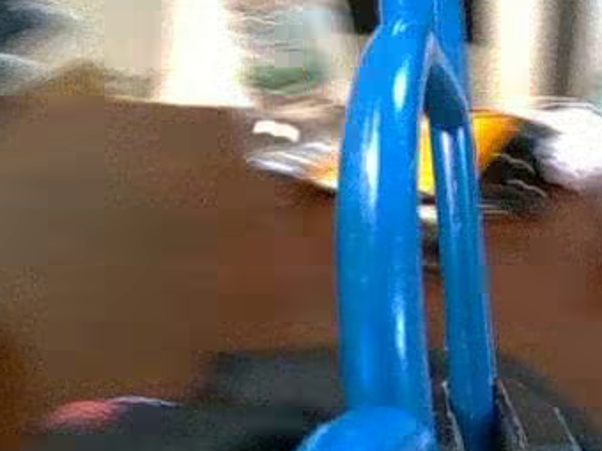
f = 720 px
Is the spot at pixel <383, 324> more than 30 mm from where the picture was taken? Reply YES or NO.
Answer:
YES
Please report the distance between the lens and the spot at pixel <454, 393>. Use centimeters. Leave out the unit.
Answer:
9.6
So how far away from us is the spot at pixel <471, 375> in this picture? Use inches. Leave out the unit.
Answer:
3.8
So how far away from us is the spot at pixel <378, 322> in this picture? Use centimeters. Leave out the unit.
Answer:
6.4
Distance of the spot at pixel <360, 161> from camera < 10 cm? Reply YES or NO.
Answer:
YES
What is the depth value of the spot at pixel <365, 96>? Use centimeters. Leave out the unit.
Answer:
7.4
